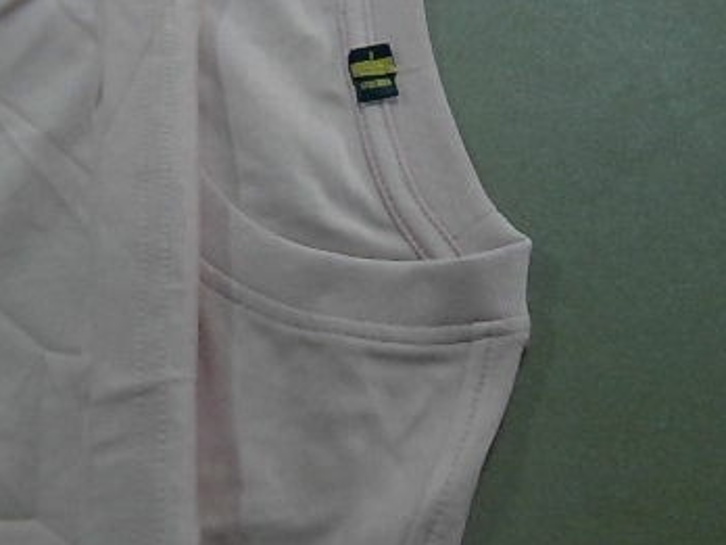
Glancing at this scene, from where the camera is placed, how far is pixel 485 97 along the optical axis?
0.255 meters

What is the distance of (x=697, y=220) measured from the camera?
238 mm

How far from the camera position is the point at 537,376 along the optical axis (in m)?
0.229

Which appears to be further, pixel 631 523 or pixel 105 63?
pixel 105 63

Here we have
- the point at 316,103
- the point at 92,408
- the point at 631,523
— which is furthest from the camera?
the point at 316,103

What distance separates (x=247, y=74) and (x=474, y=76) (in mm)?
62

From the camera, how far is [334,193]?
9.78 inches

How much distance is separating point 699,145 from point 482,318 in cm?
7.2

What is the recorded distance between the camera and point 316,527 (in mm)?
221

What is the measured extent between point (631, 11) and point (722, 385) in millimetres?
103

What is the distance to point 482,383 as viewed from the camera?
227 millimetres

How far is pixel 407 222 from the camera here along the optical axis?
24.4 cm

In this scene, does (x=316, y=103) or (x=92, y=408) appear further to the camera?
(x=316, y=103)

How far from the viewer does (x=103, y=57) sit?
0.270m

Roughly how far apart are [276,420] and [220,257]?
4.5 centimetres

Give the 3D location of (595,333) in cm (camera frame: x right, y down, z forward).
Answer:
(5.5, 1.4, 23.1)

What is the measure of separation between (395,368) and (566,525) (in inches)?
2.03

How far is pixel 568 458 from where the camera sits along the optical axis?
22.2cm

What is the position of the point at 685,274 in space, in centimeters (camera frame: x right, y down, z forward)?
(7.7, 0.0, 23.4)

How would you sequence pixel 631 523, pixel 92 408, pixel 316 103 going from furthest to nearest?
pixel 316 103 > pixel 92 408 > pixel 631 523

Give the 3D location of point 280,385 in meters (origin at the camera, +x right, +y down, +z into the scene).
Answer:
(-0.020, 0.027, 0.234)

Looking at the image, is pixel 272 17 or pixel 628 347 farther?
pixel 272 17

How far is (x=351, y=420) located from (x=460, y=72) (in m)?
0.098
